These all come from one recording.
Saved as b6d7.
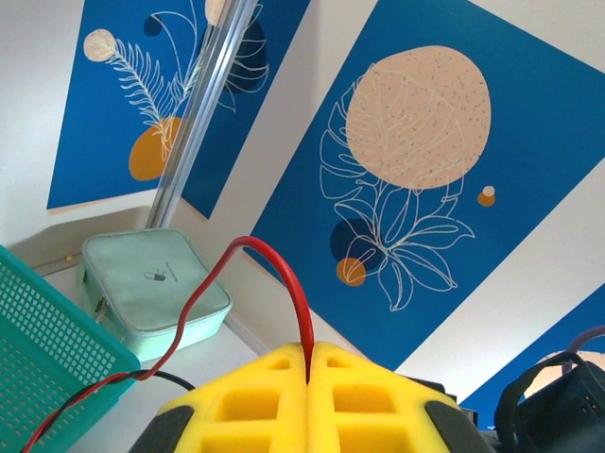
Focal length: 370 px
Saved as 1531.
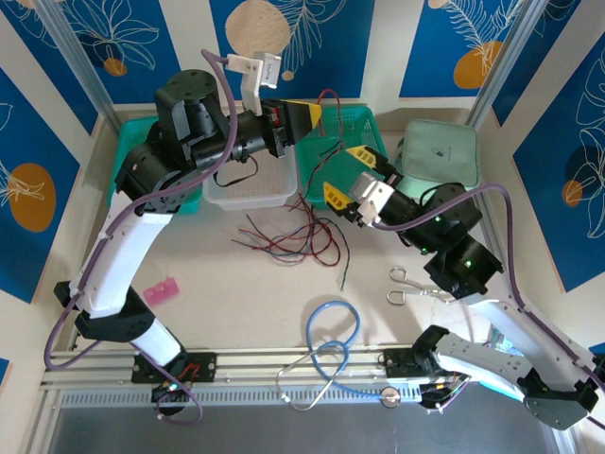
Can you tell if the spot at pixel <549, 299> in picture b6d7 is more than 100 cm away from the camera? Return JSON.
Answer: {"result": false}
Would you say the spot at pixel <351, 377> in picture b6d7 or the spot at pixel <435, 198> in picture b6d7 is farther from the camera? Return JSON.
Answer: {"result": "spot at pixel <435, 198> in picture b6d7"}
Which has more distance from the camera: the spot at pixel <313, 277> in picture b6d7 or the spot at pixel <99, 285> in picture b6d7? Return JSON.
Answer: {"result": "spot at pixel <313, 277> in picture b6d7"}
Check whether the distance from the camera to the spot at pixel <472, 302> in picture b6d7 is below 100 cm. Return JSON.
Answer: {"result": true}
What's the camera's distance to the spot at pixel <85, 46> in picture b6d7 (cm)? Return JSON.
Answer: {"result_cm": 53.5}
